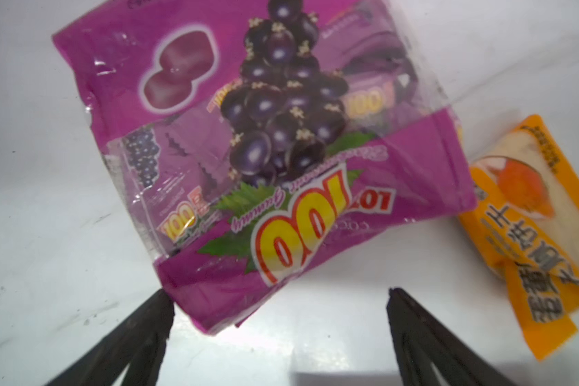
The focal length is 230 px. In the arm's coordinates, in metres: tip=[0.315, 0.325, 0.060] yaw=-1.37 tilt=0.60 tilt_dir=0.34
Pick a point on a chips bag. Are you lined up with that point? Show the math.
Chips bag: at (537, 229)
Spot straight below the gripper: (283, 267)
Error right in the picture ≈ 0.124 m
Error up in the picture ≈ 0.025 m
Picture right, in the arm's axes = (cos(yaw), sin(yaw)) = (cos(-1.37), sin(-1.37)) = (0.199, -0.980)
Picture up, in the arm's axes = (-sin(yaw), cos(yaw)) = (0.980, 0.199)
Move = error right × picture right + error up × picture up = 0.124 × (0.199, -0.980) + 0.025 × (0.980, 0.199) = (0.049, -0.117) m
New position = tip + move = (0.315, 0.325) + (0.049, -0.117) = (0.364, 0.208) m
Distance to move = √(0.049² + (-0.117)²) = 0.127 m
Lined up (within 0.02 m)? 0.127 ≥ 0.02, so no
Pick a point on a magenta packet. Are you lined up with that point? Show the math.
Magenta packet: at (272, 119)
Spot straight below the gripper: (283, 267)
Error right in the picture ≈ -0.002 m
Error up in the picture ≈ 0.073 m
Picture right, in the arm's axes = (cos(yaw), sin(yaw)) = (cos(-1.37), sin(-1.37)) = (0.199, -0.980)
Picture up, in the arm's axes = (-sin(yaw), cos(yaw)) = (0.980, 0.199)
Move = error right × picture right + error up × picture up = -0.002 × (0.199, -0.980) + 0.073 × (0.980, 0.199) = (0.071, 0.016) m
New position = tip + move = (0.315, 0.325) + (0.071, 0.016) = (0.386, 0.341) m
Distance to move = √(0.071² + 0.016²) = 0.073 m
Lined up (within 0.02 m)? 0.073 ≥ 0.02, so no
